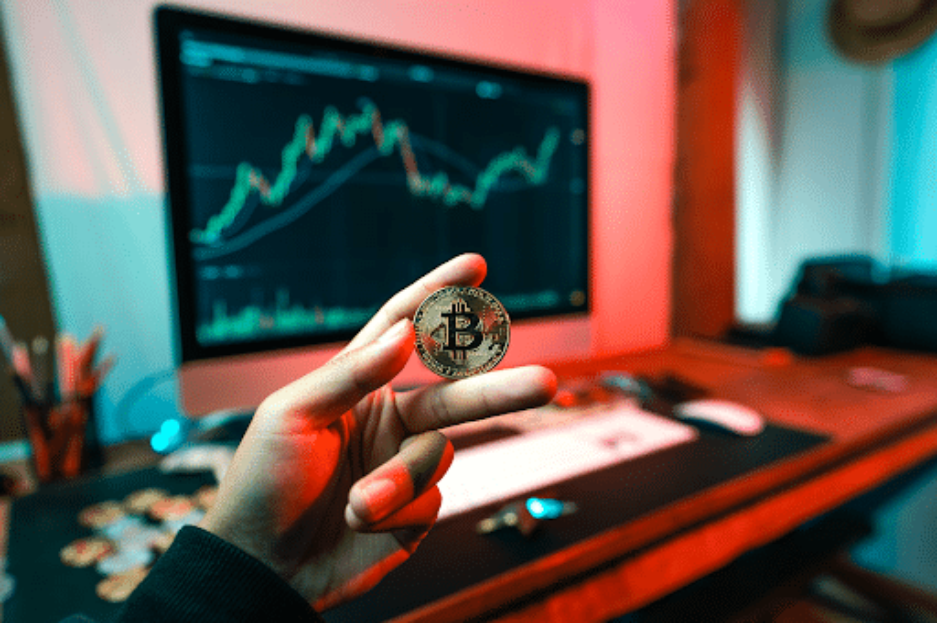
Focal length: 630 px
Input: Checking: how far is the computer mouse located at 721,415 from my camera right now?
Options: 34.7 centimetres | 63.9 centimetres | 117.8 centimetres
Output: 63.9 centimetres
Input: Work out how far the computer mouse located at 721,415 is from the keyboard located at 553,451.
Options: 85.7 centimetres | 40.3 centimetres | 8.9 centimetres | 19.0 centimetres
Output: 19.0 centimetres
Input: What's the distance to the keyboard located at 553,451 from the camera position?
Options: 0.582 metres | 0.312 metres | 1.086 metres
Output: 0.582 metres
